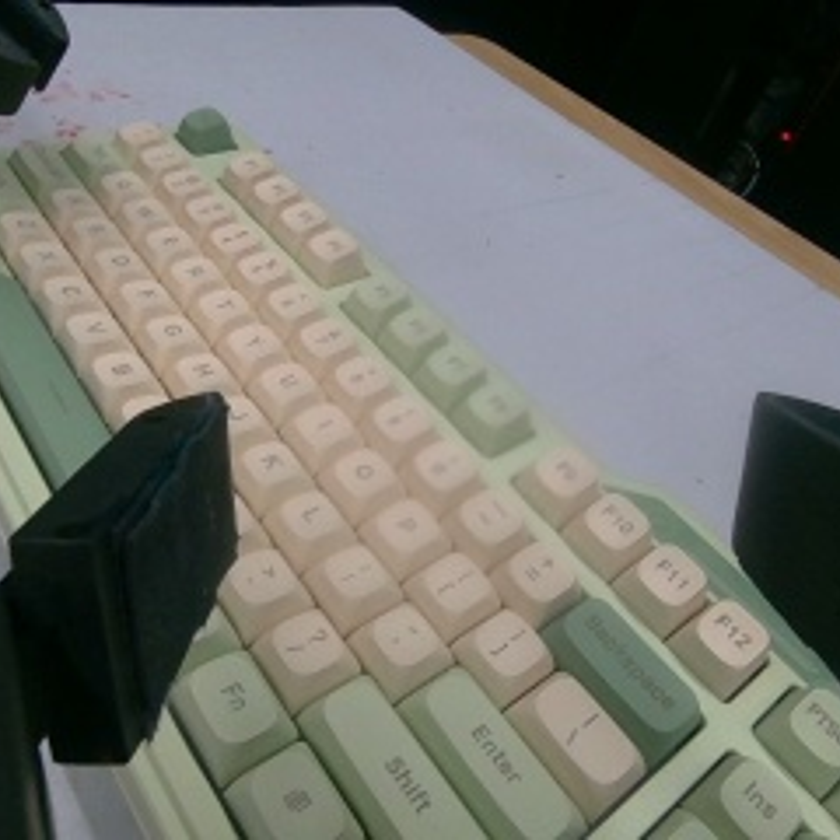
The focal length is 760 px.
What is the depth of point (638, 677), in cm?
16.7
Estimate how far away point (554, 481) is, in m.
0.202
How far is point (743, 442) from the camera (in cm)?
29.8
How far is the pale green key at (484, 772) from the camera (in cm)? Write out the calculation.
True size: about 1.6 cm
Edge pixels: (460, 792), (523, 742)
Size in pixels = sqrt((523 - 460)^2 + (792 - 742)^2) = 80 px
Depth = focal length * true size / size in pixels = 760 * 1.6 / 80 = 15.2 cm
